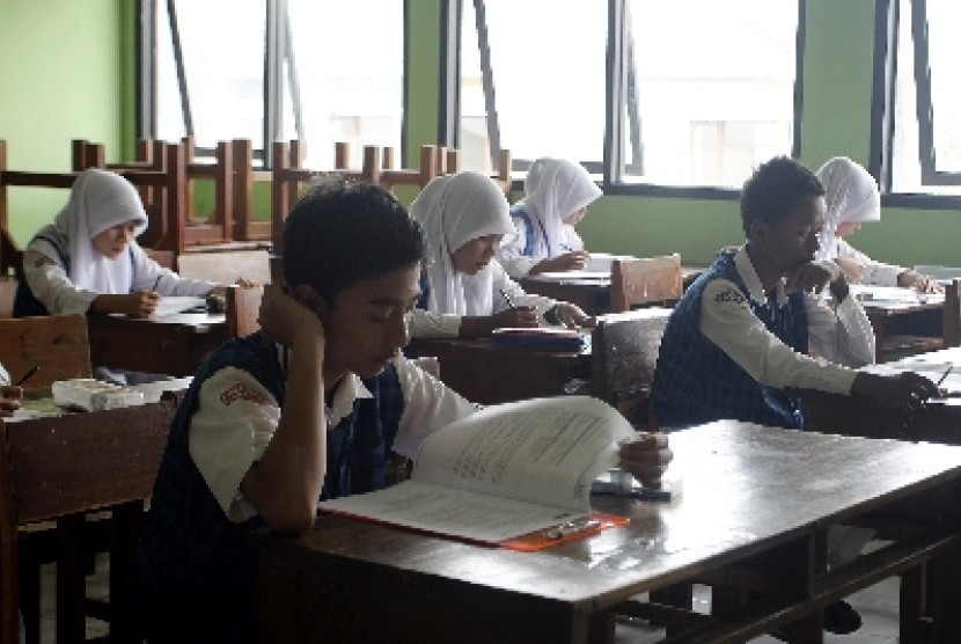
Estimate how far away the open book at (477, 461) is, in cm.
176.7
